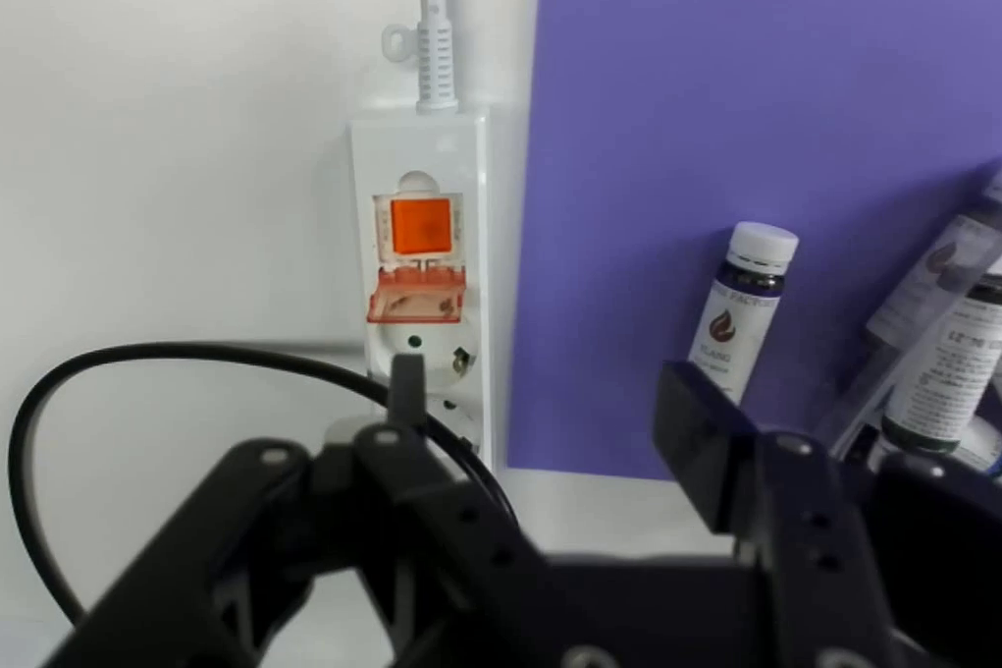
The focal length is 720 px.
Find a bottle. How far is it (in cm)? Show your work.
Position in the image: (749, 283)
Edges: (708, 296), (771, 320)
Span in the image = sqrt((771 - 708)**2 + (320 - 296)**2) = 67 px
Actual span ~ 2.4 cm
Depth = focal length * actual span / span in the image = 720 * 2.4 / 67 = 25.8 cm
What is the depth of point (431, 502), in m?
0.098
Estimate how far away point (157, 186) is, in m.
0.307
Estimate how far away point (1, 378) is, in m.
0.357
